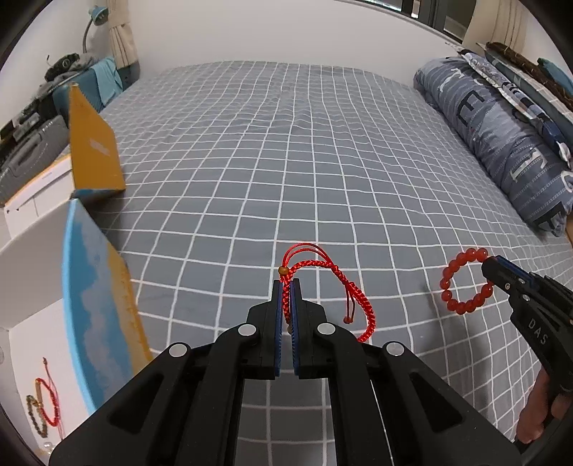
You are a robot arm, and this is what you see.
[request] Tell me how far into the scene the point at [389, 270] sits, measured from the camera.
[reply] 0.249 meters from the camera.
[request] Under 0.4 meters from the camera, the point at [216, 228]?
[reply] yes
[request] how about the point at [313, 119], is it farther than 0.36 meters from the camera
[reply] yes
